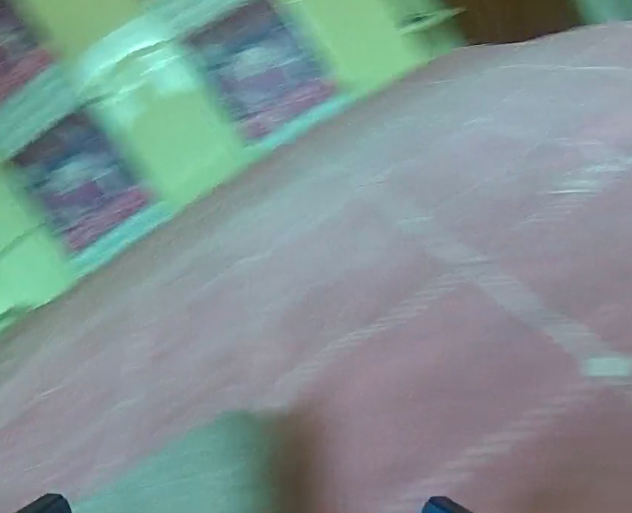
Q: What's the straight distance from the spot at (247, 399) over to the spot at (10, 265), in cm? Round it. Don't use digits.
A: One hundred eighty-eight centimetres.
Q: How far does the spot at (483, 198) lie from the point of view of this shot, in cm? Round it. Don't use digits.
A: Forty-two centimetres.
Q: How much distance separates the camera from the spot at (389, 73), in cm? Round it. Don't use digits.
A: One hundred ninety-seven centimetres.
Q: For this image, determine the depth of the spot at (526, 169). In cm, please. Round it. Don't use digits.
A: Forty-two centimetres.
